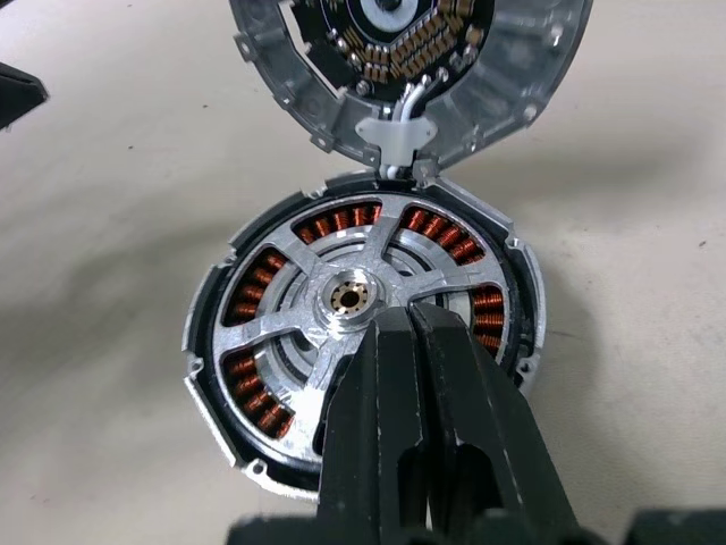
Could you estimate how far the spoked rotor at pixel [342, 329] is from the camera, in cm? ~10.6 cm
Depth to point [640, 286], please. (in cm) ~12.6 cm
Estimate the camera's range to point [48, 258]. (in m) ~0.202 m
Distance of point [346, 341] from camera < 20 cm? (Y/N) Y
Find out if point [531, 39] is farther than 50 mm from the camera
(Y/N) Y
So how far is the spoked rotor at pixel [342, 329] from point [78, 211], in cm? ~17.9 cm
